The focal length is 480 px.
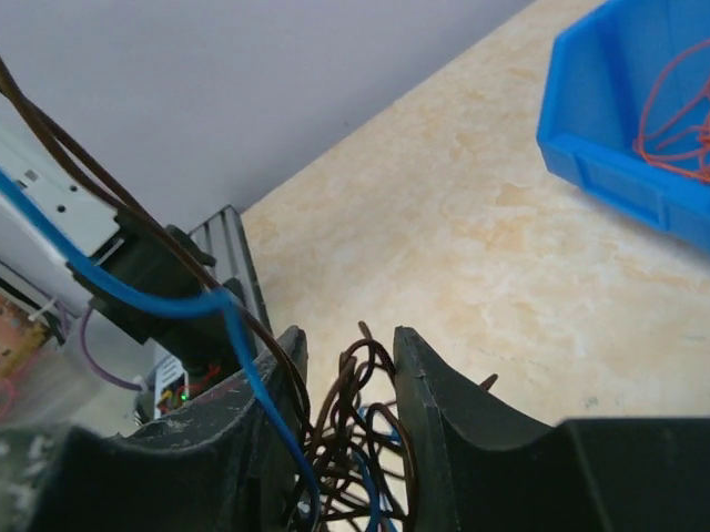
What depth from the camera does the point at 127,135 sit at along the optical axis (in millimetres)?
637

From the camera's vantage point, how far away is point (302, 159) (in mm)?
720

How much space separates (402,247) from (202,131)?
379 millimetres

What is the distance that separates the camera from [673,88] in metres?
0.342

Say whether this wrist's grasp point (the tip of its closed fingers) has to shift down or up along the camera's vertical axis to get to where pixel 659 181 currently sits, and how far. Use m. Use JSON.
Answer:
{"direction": "up", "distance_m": 0.068}

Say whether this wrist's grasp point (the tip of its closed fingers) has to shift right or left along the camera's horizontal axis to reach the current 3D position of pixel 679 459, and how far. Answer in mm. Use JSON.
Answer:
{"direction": "right", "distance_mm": 22}

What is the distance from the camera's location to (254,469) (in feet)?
0.266

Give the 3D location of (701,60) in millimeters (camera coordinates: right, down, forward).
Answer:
(251, -149, 338)

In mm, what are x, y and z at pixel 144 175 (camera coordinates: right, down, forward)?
(-290, -125, 667)

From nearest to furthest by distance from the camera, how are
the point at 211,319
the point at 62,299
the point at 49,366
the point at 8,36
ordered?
the point at 211,319, the point at 8,36, the point at 49,366, the point at 62,299

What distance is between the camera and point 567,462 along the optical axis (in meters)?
0.039

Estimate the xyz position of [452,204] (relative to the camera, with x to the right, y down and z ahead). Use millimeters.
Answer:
(89, -57, 439)

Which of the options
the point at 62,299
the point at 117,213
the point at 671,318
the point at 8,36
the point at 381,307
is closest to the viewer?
the point at 671,318

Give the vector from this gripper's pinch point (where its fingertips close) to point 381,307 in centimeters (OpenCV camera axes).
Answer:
(2.2, 1.3, 24.5)

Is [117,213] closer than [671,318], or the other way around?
[671,318]

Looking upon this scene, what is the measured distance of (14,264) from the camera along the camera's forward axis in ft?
2.164

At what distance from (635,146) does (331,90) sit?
0.457m

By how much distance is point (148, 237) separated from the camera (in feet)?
1.260

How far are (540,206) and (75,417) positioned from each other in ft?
1.693

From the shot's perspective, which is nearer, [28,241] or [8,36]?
[8,36]

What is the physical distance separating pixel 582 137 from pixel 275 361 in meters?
0.316

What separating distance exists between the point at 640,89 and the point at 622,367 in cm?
20.6

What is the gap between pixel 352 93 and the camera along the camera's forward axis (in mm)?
696

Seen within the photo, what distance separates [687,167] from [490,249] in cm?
14.2

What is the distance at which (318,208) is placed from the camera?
1.866 feet

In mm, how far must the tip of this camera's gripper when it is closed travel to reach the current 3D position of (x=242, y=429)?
76
